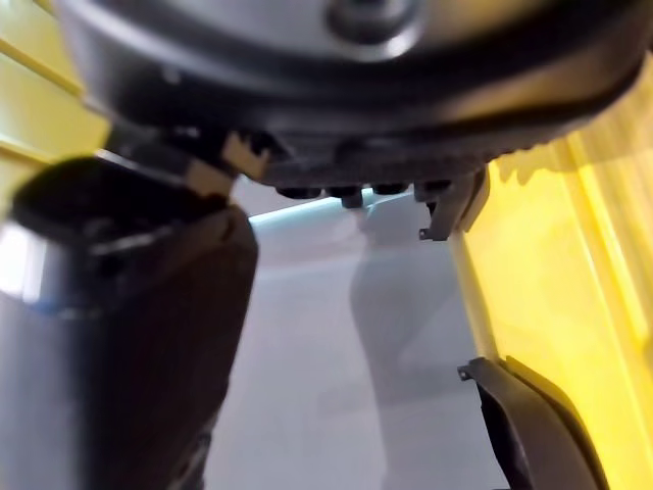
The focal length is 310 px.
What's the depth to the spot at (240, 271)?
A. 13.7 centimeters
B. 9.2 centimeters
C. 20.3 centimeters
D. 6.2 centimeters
D
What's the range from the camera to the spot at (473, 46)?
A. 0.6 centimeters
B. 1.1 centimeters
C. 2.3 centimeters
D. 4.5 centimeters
D
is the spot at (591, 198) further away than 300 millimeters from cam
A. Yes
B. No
B
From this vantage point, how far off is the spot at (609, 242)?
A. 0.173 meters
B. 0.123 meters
B
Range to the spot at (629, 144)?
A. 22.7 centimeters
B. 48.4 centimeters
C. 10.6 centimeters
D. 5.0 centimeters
C
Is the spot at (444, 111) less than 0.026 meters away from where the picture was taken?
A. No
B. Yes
A
